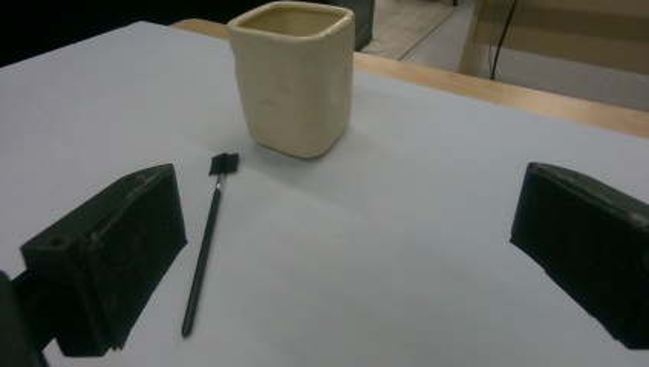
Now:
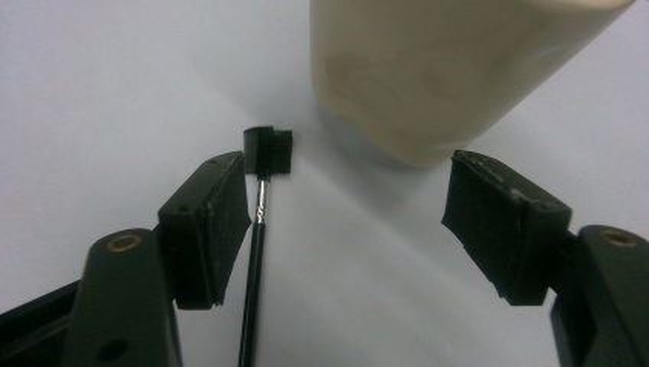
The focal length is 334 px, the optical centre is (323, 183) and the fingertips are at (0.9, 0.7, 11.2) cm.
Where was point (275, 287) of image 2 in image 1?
[225, 233]
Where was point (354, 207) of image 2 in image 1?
[276, 182]
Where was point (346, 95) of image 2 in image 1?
[262, 121]
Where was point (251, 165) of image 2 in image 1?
[213, 171]
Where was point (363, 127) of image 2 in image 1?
[277, 142]
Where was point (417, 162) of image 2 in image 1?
[311, 155]
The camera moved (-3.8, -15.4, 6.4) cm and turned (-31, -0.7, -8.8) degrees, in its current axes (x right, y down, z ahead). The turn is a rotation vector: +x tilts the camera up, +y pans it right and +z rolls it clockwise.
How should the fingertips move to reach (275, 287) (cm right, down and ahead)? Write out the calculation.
Same point in image 1: (225, 233)
Lens distortion: small
Corrected for the turn = (225, 233) rotated by (31, 0.7, 8.8) degrees = (229, 28)
Parallax in y = 28 - 287 = -259 px
Pixels from centre = 28 - 183 = -155 px
Depth = (focal length * move down - pixels from centre * move ahead) / parallax = (334 * (-15.4) - (-155) * 6.4) / (-259) = (-5143.6 - (-992)) / (-259) = -4151.6 / (-259) = 16.0 cm
Right of the camera = (x - centre x) * depth / focal length = (275 - 323) * 16.0 / 334 = -2.3 cm
Down from the camera = (y - centre y) * depth / focal length = (287 - 183) * 16.0 / 334 = 5.0 cm
Offset = (right, down, depth) - fingertips = (-2.3, 5.0, 16.0) - (0.9, 0.7, 11.2) = (-3.2, 4.3, 4.8) cm
Would closing now pinch that exact spot? no
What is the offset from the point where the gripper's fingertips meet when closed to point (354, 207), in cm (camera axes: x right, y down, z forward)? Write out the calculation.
Same point in image 1: (276, 182)
Lens distortion: small
Corrected for the turn = (276, 182) rotated by (31, 0.7, 8.8) degrees = (289, -27)
Parallax in y = -27 - 207 = -234 px
Pixels from centre = -27 - 183 = -210 px
Depth = (focal length * move down - pixels from centre * move ahead) / parallax = (334 * (-15.4) - (-210) * 6.4) / (-234) = (-5143.6 - (-1344)) / (-234) = -3799.6 / (-234) = 16.2 cm
Right of the camera = (x - centre x) * depth / focal length = (354 - 323) * 16.2 / 334 = 1.5 cm
Down from the camera = (y - centre y) * depth / focal length = (207 - 183) * 16.2 / 334 = 1.2 cm
Offset = (right, down, depth) - fingertips = (1.5, 1.2, 16.2) - (0.9, 0.7, 11.2) = (0.6, 0.5, 5.0) cm
Would closing now pinch that exact spot? no
